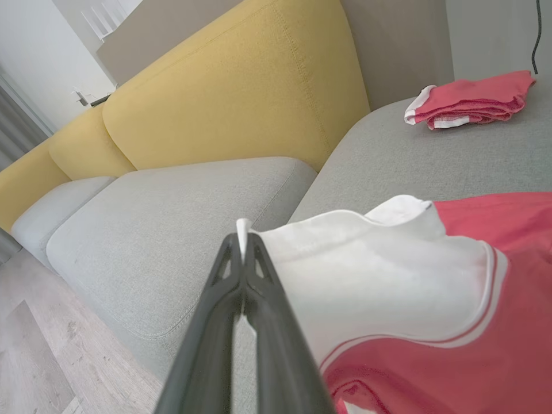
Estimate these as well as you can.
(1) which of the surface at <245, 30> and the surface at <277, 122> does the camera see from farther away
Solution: the surface at <277, 122>
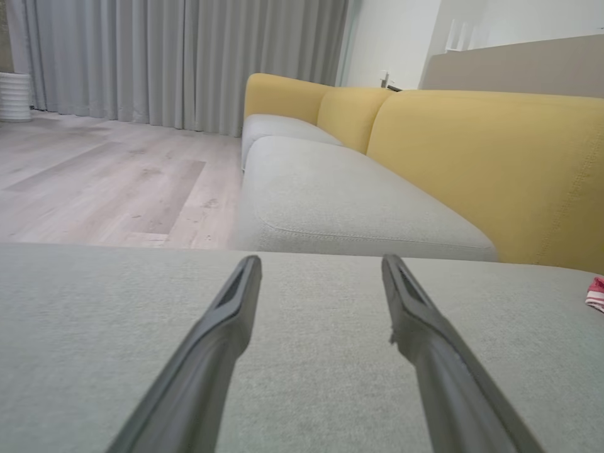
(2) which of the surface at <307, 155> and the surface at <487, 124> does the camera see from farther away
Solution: the surface at <307, 155>
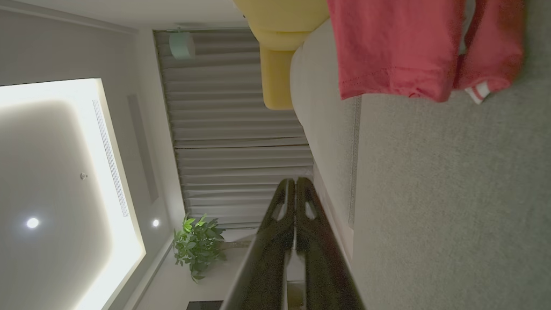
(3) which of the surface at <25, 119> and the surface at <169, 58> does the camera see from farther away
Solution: the surface at <169, 58>
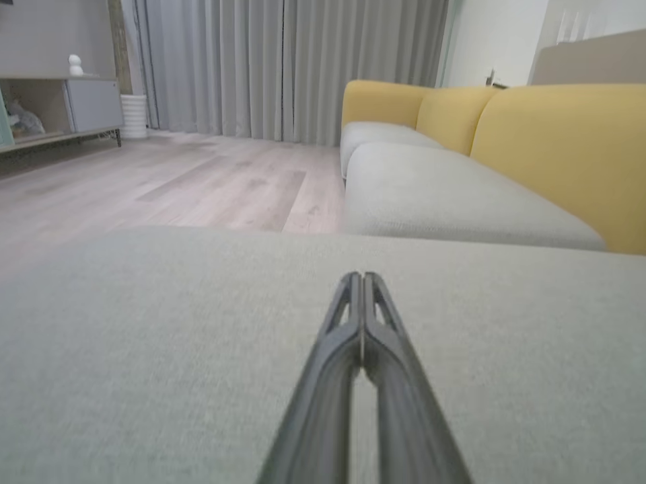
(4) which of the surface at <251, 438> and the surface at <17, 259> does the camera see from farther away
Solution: the surface at <17, 259>
